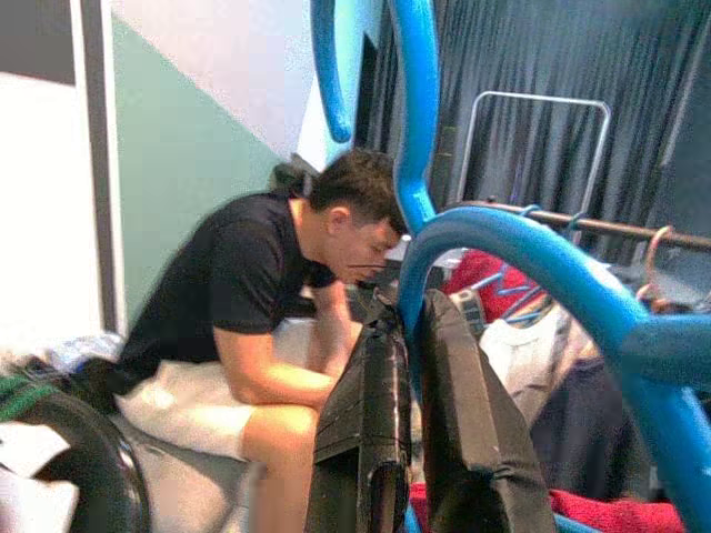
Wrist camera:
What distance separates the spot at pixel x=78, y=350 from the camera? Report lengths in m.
1.208 m.

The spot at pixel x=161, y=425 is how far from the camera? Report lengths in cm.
84.5 cm.

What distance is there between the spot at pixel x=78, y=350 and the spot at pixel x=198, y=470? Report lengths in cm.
63.9 cm.

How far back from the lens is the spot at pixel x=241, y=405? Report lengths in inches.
32.2 in.

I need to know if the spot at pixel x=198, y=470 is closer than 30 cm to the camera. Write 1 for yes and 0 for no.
0

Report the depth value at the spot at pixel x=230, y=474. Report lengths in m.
0.797 m.

